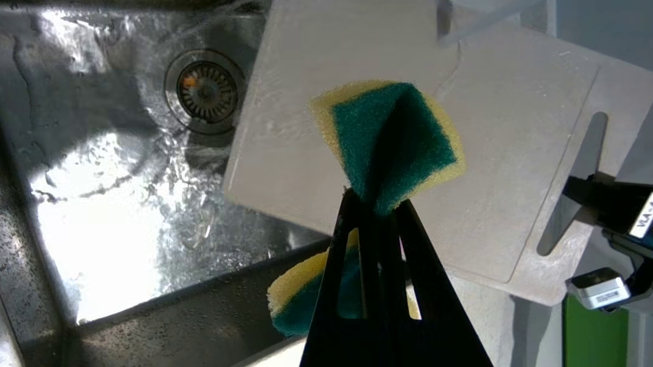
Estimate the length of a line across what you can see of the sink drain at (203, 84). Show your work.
Real span ≈ 11.5 cm
Endpoints: (196, 132), (209, 50)
Span in the image = √((209 - 196)² + (132 - 50)²) = 83 px
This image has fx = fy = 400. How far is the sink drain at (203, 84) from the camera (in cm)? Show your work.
Distance = focal length × real span / span in the image = 400 × 11.5 / 83 = 55.4 cm
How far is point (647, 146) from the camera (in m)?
0.530
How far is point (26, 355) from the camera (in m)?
0.295
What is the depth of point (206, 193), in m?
0.554
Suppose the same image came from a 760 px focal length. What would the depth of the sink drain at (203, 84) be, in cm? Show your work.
Distance = focal length × real span / span in the image = 760 × 11.5 / 83 = 105.3 cm
